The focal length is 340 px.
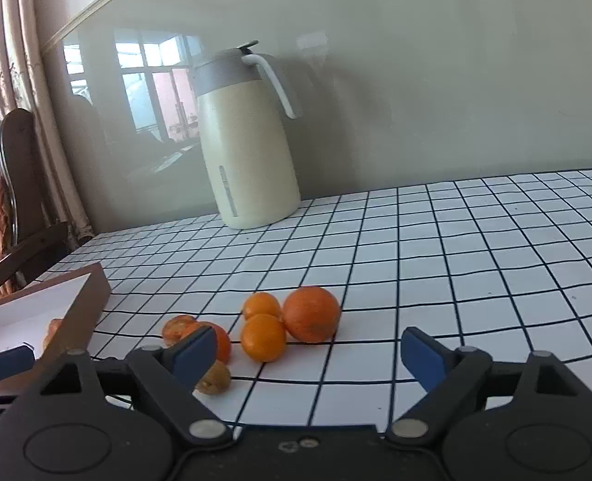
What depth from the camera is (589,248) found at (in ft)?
0.805

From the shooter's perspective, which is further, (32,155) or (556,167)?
(32,155)

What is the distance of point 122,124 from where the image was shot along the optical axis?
67.0 cm

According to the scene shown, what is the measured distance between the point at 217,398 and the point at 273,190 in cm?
34.1

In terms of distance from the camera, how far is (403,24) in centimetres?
45.2

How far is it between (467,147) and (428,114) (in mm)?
85

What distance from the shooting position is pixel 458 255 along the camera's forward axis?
12.12 inches

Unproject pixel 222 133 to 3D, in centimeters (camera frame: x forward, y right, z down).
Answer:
(47.0, -10.6, -15.4)

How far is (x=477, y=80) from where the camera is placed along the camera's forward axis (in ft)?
1.490

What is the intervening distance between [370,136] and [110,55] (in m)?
0.596

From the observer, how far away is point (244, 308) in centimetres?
28.0

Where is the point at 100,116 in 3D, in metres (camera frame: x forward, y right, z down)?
(0.679, -0.463, -0.293)

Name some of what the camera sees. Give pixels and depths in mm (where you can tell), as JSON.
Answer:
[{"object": "small brownish fruit", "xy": [215, 378]}, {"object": "largest orange", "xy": [311, 314], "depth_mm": 232}]

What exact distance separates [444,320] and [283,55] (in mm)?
495

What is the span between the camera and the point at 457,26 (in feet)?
1.401

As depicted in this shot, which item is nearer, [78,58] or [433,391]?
[433,391]

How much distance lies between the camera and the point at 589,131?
413 millimetres

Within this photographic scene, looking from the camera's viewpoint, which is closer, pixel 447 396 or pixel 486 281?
pixel 447 396
